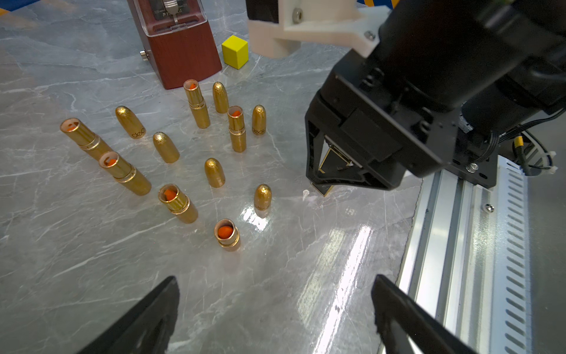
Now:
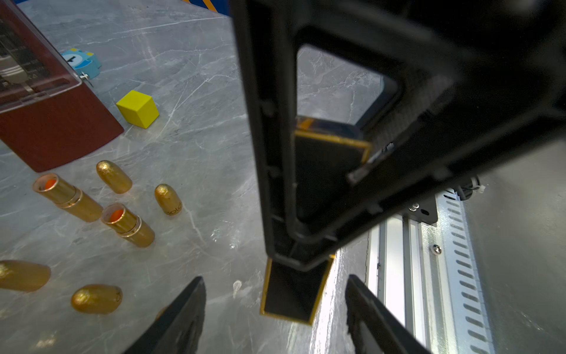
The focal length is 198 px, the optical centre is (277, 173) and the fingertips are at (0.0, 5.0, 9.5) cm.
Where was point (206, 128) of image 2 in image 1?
[285, 76]
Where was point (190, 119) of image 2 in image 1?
[272, 67]
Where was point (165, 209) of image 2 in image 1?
[256, 127]
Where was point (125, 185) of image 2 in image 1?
[225, 107]
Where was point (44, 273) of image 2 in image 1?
[176, 152]
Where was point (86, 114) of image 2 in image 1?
[204, 48]
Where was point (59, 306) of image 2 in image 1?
[186, 175]
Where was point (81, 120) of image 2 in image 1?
[200, 51]
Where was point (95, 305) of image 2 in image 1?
[214, 174]
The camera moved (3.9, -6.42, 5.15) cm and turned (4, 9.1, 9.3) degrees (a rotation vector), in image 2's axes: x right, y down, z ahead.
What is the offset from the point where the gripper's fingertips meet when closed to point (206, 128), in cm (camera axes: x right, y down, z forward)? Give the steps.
In image 1: (285, 76)
Lens distortion: small, but non-square pixels can throw off triangulation
Depth by eye ≈ 28.2 cm
Right of the camera ≈ -10.0 cm
Down from the camera ≈ -5.9 cm
From the fingertips = (right, down, depth) − fingertips = (-10.0, -5.9, 28.2) − (0.0, 5.0, 9.5) = (-10.0, -10.9, 18.7) cm
Between the fingers? no
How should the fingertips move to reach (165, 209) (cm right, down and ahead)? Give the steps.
In image 1: (256, 127)
Lens distortion: small, but non-square pixels can throw off triangulation
Depth by eye ≈ 20.3 cm
Right of the camera ≈ -11.4 cm
Down from the camera ≈ 3.4 cm
From the fingertips = (right, down, depth) − fingertips = (-11.4, 3.4, 20.3) − (0.0, 5.0, 9.5) = (-11.4, -1.6, 10.8) cm
Between the fingers? no
